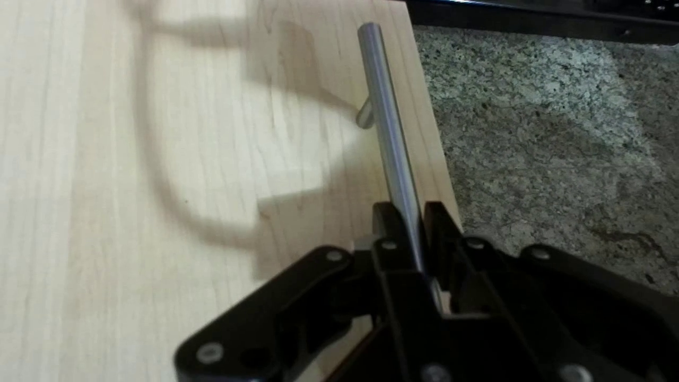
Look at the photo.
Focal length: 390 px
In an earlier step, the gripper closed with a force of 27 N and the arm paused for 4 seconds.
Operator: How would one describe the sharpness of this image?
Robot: The image is somewhat soft and slightly blurry.
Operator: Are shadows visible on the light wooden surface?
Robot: Yes, shadows are visible.
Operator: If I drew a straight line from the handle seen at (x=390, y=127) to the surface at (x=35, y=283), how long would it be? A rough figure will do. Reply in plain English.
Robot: Straight line: 6in.
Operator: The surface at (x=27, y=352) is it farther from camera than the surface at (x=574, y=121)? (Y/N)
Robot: N
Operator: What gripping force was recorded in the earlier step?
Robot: It was 27 N.
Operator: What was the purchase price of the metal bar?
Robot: The photo cannot show its price.
